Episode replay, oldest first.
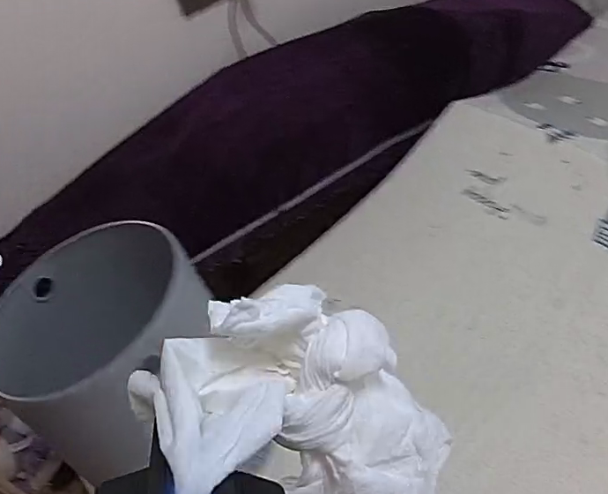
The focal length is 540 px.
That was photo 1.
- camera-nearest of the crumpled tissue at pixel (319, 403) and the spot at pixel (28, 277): The crumpled tissue at pixel (319, 403)
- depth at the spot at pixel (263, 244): 89.0 cm
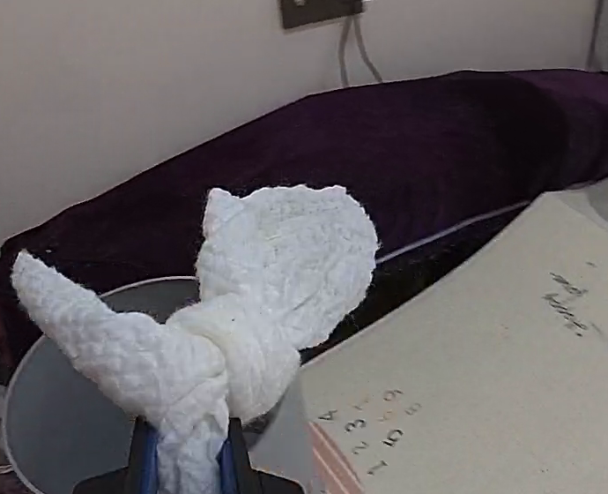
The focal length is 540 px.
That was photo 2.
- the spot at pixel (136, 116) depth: 79.7 cm
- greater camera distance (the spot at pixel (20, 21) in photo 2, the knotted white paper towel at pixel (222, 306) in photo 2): The spot at pixel (20, 21) in photo 2
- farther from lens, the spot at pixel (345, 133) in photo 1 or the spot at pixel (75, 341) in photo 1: The spot at pixel (345, 133) in photo 1
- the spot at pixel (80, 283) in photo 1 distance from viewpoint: 56.5 cm
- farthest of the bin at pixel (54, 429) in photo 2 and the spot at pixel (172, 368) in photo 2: The bin at pixel (54, 429) in photo 2
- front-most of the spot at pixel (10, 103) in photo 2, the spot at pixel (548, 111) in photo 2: The spot at pixel (10, 103) in photo 2
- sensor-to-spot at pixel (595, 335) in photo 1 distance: 63.4 cm
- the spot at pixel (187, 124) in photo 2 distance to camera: 85.3 cm
